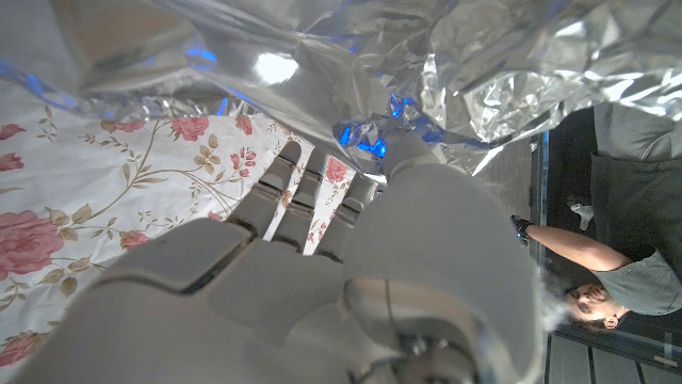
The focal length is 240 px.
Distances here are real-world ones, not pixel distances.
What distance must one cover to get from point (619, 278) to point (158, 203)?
1671mm

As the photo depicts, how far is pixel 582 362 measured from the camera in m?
1.482

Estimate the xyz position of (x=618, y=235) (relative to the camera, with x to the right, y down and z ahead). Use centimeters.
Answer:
(126.1, 14.9, 109.7)

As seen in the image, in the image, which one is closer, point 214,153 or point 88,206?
point 88,206

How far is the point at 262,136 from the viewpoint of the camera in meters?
0.548

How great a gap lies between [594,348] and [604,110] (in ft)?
4.713

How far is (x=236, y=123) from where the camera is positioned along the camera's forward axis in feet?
1.656

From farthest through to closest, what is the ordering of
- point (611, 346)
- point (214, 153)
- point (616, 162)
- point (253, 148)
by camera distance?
point (611, 346), point (616, 162), point (253, 148), point (214, 153)

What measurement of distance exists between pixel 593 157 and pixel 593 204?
212mm

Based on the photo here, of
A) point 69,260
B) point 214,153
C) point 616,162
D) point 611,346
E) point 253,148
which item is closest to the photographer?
point 69,260

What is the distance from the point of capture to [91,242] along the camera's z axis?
0.372 m

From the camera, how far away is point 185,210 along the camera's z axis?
0.461 metres

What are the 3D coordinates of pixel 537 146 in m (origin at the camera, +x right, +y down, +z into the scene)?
(1.241, -0.319, 1.533)

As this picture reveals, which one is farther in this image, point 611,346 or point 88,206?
point 611,346

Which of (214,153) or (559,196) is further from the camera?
(559,196)

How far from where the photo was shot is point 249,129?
1.728ft

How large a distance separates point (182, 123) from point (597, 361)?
2.376 m

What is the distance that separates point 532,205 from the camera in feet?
5.311

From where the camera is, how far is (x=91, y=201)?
0.369m

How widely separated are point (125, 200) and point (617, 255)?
171.9 centimetres

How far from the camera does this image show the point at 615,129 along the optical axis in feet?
3.296

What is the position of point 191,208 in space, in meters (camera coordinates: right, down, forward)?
(-0.303, 0.015, 0.466)

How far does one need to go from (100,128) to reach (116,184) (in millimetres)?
81
